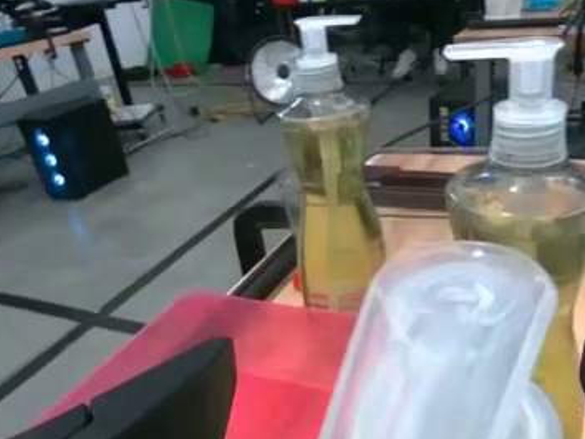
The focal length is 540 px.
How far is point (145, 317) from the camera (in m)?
2.028
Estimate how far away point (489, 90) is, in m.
1.814
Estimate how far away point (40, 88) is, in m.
3.652
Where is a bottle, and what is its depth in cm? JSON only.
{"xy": [323, 118], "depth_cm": 34.0}
